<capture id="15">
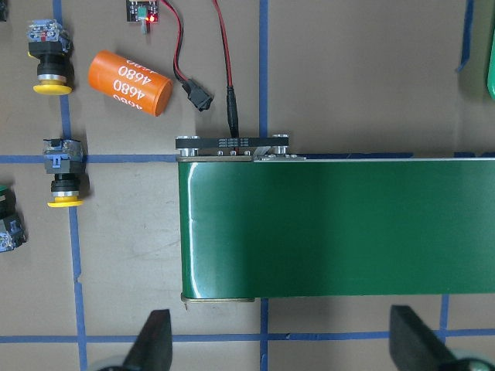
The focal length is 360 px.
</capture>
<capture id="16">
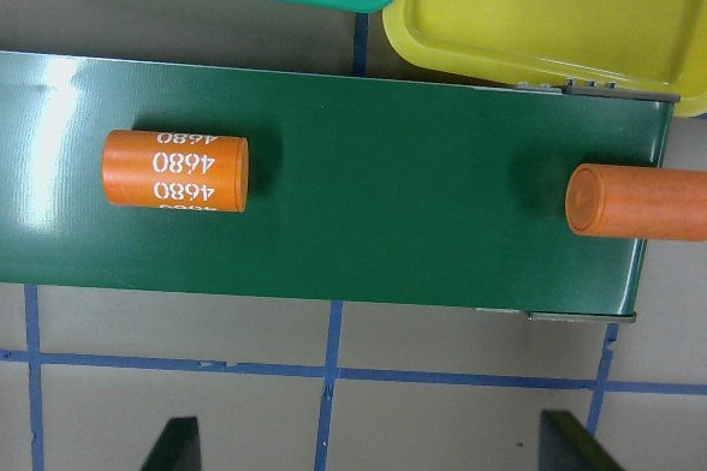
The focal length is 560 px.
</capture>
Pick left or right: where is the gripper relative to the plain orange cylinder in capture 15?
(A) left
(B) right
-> (B)
